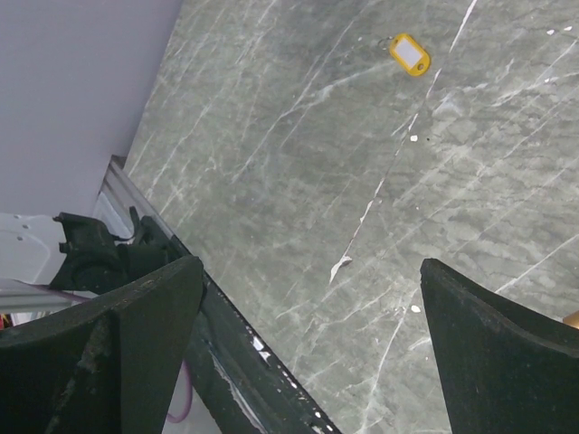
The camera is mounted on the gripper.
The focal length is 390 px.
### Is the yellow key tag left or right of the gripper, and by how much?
Right 3 inches.

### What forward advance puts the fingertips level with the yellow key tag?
About 10 inches.

